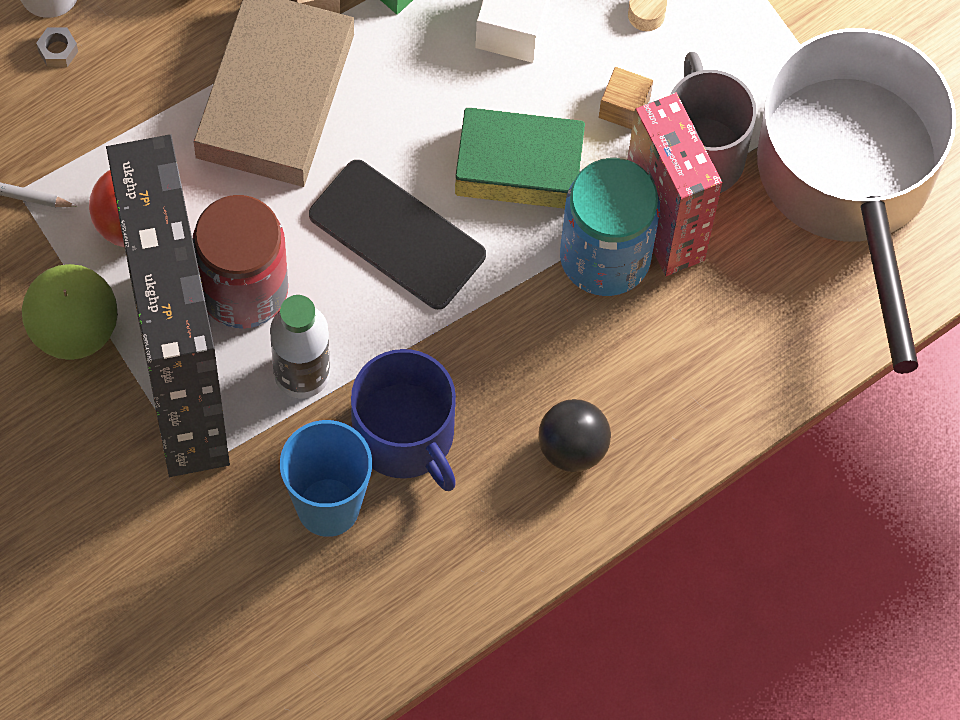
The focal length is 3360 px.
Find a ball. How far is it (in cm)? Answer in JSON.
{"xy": [574, 435], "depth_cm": 290.7}
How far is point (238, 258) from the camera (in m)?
2.889
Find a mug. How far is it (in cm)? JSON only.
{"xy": [406, 415], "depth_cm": 297.1}
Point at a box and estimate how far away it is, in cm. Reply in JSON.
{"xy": [169, 304], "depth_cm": 270.5}
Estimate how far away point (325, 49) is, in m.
3.061
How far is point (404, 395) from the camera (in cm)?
297.8
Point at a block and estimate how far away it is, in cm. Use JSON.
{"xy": [624, 96], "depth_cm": 305.1}
